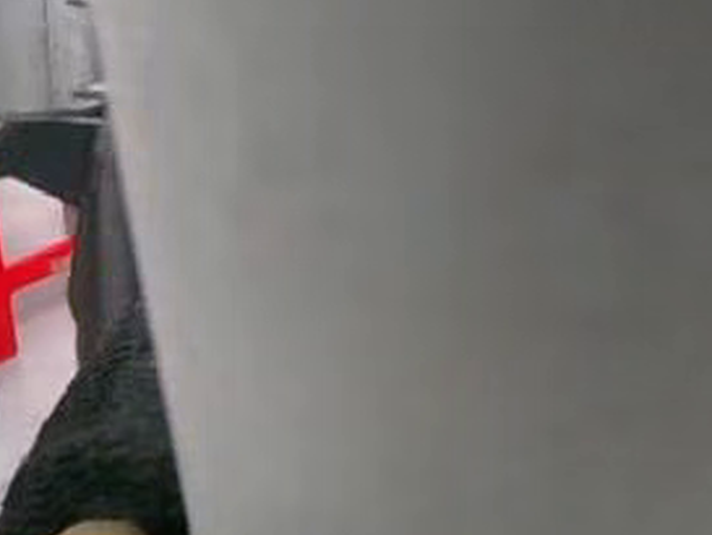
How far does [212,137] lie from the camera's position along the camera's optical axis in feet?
0.191

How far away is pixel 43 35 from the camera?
24.5 cm

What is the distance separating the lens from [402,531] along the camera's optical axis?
2.49 inches

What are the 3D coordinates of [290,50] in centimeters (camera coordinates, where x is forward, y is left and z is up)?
(5.3, 0.3, 1.1)

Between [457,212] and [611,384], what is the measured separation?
13 mm

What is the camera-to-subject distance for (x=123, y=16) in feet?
0.202

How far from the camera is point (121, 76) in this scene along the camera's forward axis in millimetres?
66

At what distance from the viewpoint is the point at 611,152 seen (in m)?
0.048

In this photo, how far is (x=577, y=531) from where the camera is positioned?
0.205ft

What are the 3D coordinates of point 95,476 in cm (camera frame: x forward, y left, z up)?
(7.4, 1.7, -1.4)

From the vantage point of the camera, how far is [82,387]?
0.082 meters

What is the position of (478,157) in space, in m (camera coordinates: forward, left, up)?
(0.052, -0.006, 0.005)

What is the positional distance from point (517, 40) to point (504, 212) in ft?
0.033

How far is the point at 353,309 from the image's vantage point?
0.058 meters
